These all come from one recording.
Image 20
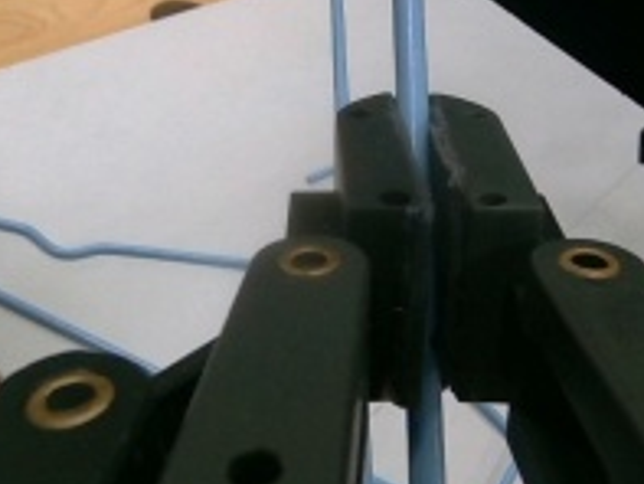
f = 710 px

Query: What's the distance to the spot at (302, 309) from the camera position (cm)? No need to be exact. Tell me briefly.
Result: About 7 cm.
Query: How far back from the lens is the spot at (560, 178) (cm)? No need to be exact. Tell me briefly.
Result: The spot at (560, 178) sits about 49 cm away.
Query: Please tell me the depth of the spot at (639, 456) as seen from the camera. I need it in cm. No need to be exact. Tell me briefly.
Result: The depth is 6 cm.
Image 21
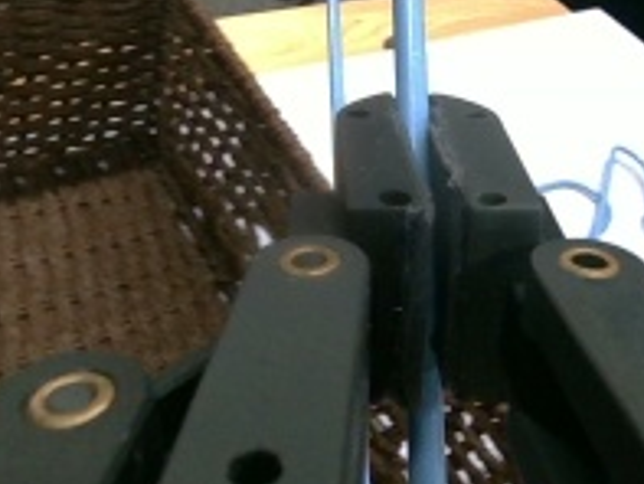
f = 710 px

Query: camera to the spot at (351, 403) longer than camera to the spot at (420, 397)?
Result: Nope.
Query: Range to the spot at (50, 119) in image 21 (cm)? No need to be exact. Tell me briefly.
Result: About 38 cm from the camera.
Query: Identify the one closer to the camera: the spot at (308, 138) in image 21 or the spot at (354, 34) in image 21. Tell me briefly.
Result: The spot at (308, 138) in image 21 is the nearer one.
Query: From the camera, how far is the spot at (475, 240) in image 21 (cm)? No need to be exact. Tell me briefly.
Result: Maybe 9 cm.
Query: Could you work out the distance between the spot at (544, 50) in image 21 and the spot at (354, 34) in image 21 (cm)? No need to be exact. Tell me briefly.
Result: They're about 18 cm apart.
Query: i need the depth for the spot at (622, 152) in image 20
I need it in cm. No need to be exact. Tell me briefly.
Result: That's 53 cm.
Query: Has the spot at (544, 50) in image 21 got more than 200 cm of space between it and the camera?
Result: Nope.
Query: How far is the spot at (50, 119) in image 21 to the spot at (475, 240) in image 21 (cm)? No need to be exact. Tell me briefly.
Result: Somewhere around 34 cm.
